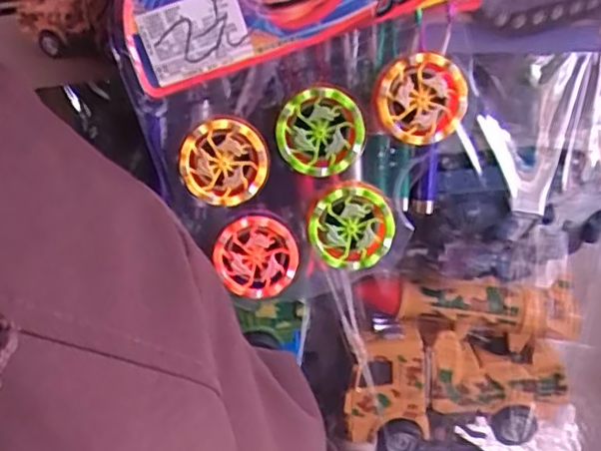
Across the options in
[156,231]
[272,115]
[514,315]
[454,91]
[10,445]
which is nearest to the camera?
[10,445]

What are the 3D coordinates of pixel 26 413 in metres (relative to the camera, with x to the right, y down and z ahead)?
(-0.065, 0.045, 0.150)

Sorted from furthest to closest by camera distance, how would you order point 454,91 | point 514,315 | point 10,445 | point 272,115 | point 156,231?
point 514,315 > point 272,115 > point 454,91 > point 156,231 > point 10,445

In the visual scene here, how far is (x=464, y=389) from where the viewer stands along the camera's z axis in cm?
40.5

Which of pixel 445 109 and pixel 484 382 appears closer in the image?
pixel 445 109

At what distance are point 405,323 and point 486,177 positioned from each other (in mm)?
114

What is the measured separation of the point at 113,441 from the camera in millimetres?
156

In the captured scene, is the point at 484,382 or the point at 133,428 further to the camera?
the point at 484,382

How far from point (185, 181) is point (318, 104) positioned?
7.5 cm

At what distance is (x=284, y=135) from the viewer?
0.978 ft

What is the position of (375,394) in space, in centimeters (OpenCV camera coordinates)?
(4.9, 10.9, 40.5)

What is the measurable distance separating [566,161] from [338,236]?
0.144m

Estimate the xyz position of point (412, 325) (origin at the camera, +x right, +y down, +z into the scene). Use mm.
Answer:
(72, 64, 404)

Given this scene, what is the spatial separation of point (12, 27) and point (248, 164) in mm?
130

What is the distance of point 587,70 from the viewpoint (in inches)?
13.74

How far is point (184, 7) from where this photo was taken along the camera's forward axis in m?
0.280

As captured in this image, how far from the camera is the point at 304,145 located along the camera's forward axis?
29.7 centimetres

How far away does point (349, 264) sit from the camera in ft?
1.027

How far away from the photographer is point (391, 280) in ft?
1.285

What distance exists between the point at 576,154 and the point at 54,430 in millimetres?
312

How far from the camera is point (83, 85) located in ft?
1.050

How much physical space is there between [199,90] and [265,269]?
9.7 cm

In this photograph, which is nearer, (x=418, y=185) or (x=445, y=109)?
(x=445, y=109)
